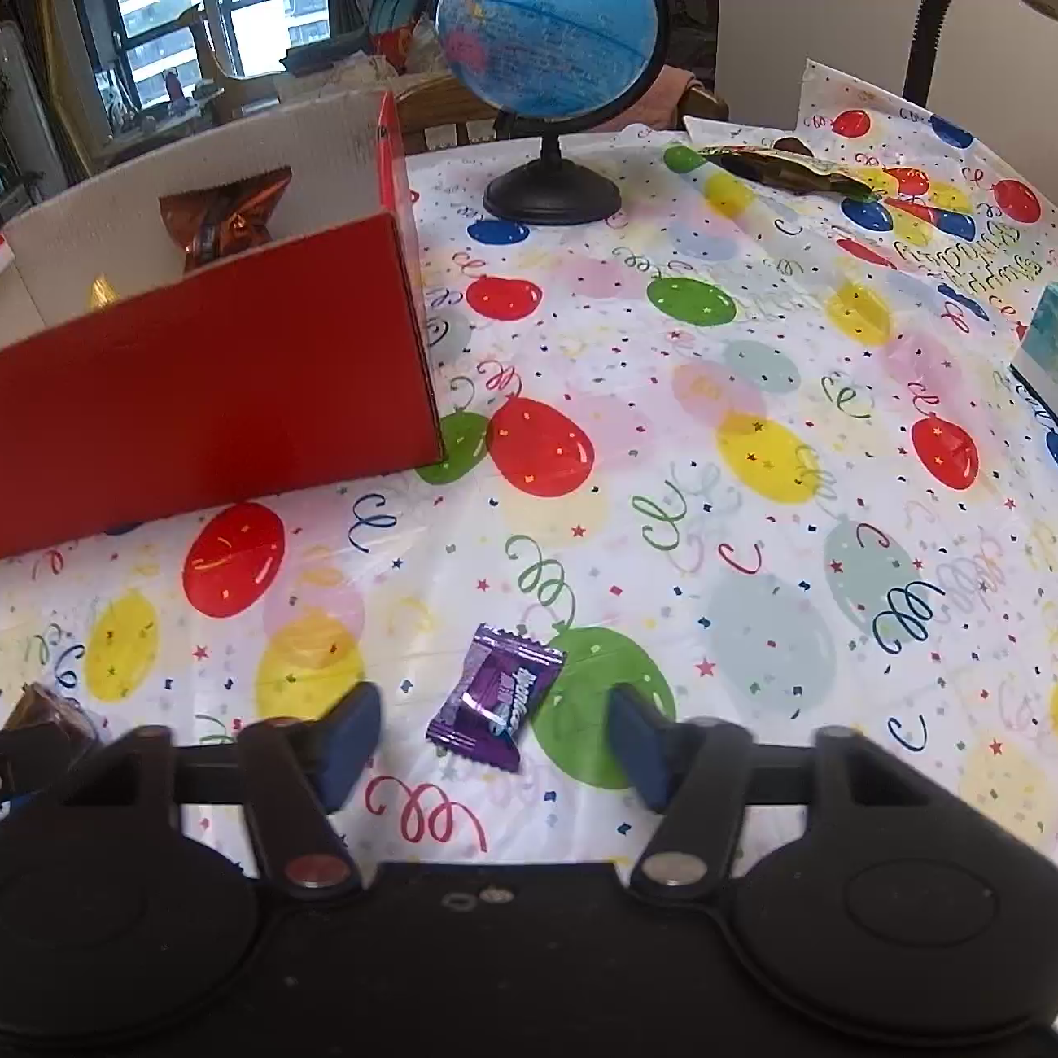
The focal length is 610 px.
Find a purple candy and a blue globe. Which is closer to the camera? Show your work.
Purple candy: pixel (497, 697), depth ≈ 17.4 cm
Blue globe: pixel (553, 49), depth ≈ 24.9 cm
Compare the depths: 17.4 < 24.9
Closer: purple candy
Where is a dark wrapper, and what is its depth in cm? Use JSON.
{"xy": [789, 166], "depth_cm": 38.1}
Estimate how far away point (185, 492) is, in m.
0.223
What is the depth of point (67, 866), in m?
0.047
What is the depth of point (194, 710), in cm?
18.4
